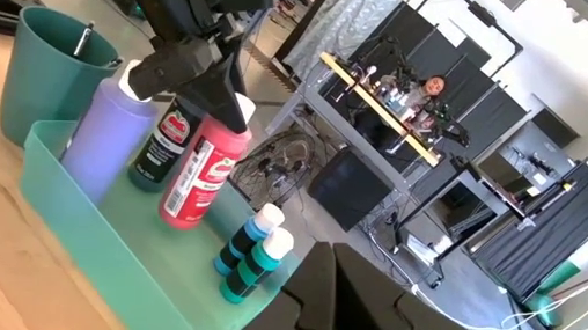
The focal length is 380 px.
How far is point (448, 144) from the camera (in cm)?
333.9
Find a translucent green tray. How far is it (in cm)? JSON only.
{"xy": [178, 292], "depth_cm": 38.3}
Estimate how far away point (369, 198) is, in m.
2.849
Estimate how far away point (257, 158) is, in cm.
213.5
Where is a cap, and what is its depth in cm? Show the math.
Location: (279, 242)
Edges: (268, 254), (289, 233)
Apparent span = √((289 − 268)² + (254 − 233)²) = 30 px
Physical span ≈ 3.1 cm
Distance from the camera = focal length × physical span / apparent span = 380 × 3.1 / 30 = 39.3 cm
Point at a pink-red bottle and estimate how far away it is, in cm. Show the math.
Location: (217, 146)
Edges: (182, 162), (222, 185)
Apparent span = √((222 − 182)² + (185 − 162)²) = 46 px
Physical span ≈ 4.6 cm
Distance from the camera = focal length × physical span / apparent span = 380 × 4.6 / 46 = 38.0 cm
